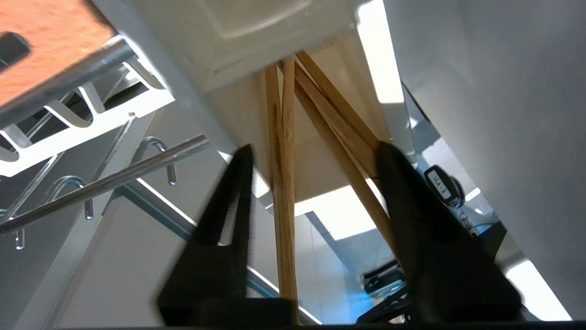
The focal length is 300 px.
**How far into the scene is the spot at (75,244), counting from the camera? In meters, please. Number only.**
0.304

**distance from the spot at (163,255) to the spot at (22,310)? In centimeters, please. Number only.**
14.1

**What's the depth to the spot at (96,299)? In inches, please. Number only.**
11.6

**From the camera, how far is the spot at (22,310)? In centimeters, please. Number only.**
25.1

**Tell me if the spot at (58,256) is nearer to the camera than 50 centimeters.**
yep

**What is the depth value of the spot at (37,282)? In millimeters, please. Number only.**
270

